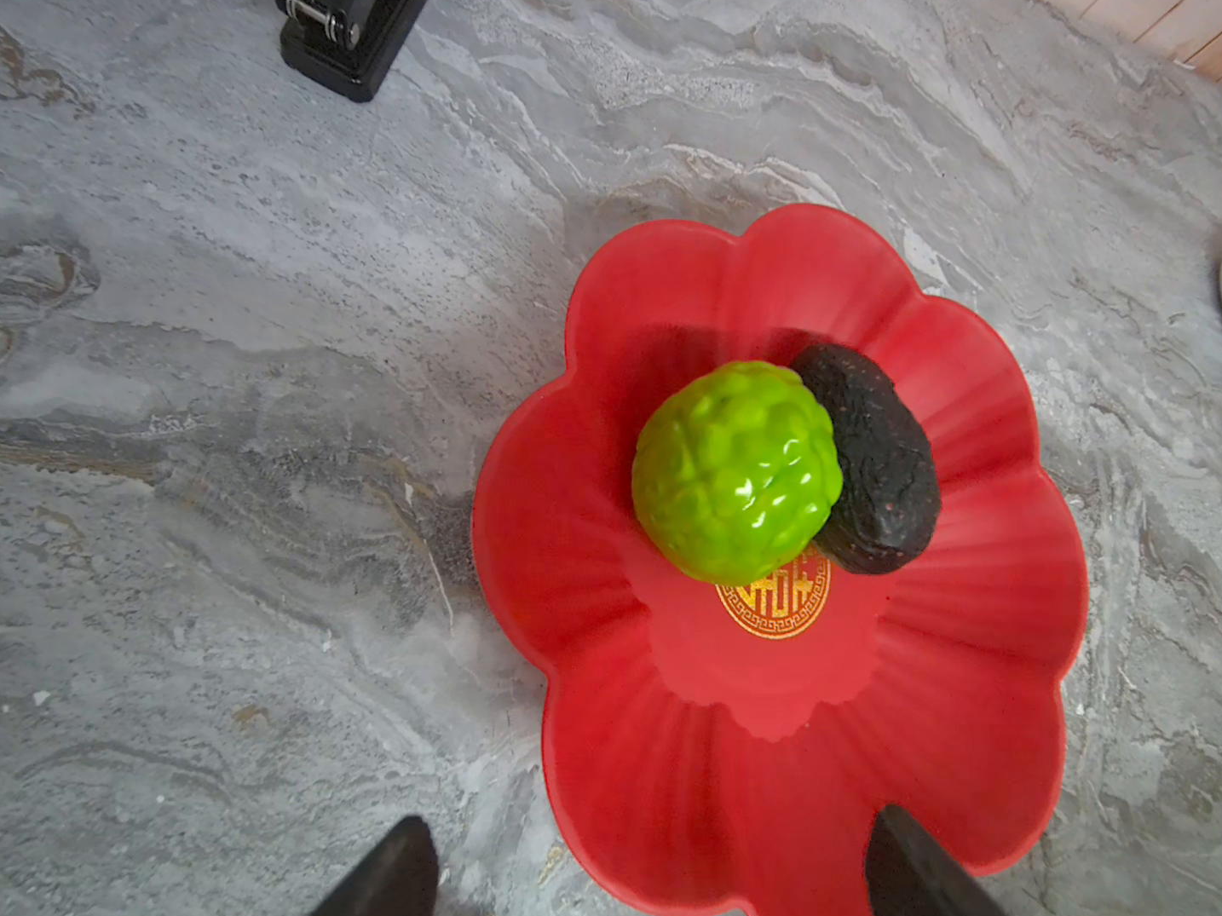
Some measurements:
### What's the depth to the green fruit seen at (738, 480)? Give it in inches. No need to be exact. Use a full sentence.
The camera sees the green fruit seen at (738, 480) at a depth of 7 in.

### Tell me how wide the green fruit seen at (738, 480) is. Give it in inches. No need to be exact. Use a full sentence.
Edge to edge, the green fruit seen at (738, 480) spans 3 in.

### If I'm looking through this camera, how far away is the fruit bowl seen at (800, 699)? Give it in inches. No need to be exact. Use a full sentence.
The fruit bowl seen at (800, 699) lies at roughly 10 in from the camera.

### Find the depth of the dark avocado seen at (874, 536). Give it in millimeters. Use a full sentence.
In this image, the depth of the dark avocado seen at (874, 536) is roughly 215 mm.

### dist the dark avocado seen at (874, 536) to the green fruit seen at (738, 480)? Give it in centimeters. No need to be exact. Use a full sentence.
The estimated distance from the green fruit seen at (738, 480) to the dark avocado seen at (874, 536) is 7 cm.

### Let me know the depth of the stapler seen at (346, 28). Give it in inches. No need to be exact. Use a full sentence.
From where the picture was taken, the stapler seen at (346, 28) is about 8 in away.

